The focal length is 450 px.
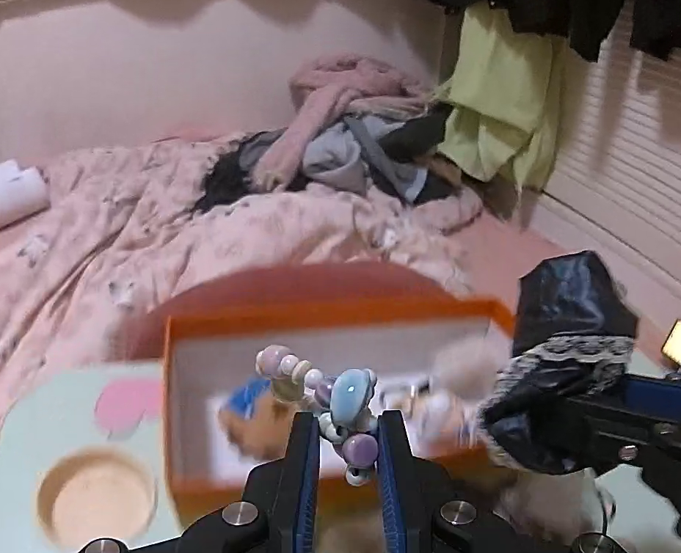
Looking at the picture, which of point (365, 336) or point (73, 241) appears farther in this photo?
point (73, 241)

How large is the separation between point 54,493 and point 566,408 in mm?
280

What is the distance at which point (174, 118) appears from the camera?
1234 mm

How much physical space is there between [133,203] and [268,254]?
0.469 metres

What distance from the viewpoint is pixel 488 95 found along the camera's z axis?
1000 mm

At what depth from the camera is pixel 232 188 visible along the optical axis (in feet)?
3.350

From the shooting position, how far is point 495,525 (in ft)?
0.230

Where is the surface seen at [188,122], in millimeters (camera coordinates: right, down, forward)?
(-454, -470, 1257)

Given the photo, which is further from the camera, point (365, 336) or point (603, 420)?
point (365, 336)

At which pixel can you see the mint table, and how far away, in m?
[9,544], 0.167 m

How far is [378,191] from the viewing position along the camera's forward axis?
103.1 cm

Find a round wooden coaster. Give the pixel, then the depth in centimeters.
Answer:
[97, 500], 21.9 centimeters

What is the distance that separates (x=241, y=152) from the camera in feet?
3.558

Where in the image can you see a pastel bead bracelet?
(340,397)

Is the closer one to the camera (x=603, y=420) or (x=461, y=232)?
(x=603, y=420)

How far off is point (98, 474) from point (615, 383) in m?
0.285

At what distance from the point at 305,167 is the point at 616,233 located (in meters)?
0.719

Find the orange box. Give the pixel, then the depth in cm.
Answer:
(332,317), 29.2 cm

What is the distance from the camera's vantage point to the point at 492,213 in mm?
1201

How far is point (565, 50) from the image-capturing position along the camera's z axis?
92.9 centimetres

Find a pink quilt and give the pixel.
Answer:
(127, 251)

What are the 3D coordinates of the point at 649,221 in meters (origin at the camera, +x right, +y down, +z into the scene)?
(0.661, -0.130, 0.807)
